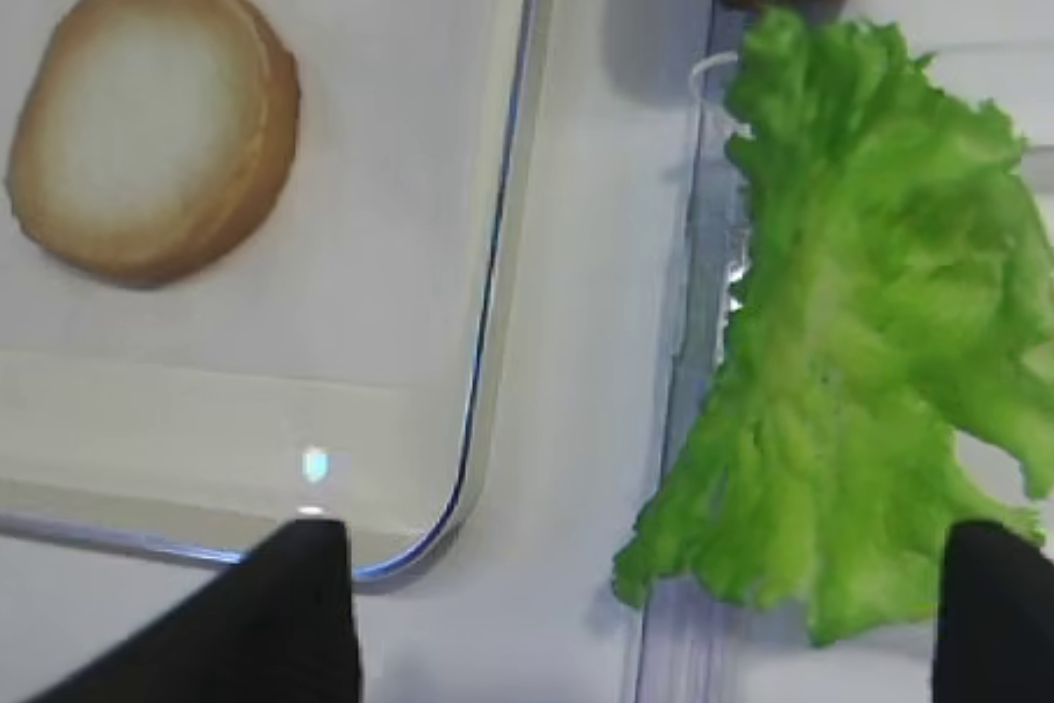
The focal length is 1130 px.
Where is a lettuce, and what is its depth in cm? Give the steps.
Pixel: (906, 320)
Opposite edges: (821, 643), (953, 95)
Size in the image = sqrt((953 - 821)**2 + (643 - 95)**2) = 564 px
Real size ~ 9.5 cm
Depth = focal length * real size / size in the image = 1130 * 9.5 / 564 = 19.0 cm
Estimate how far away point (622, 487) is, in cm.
28.5
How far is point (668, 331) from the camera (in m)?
0.288
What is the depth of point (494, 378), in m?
0.300
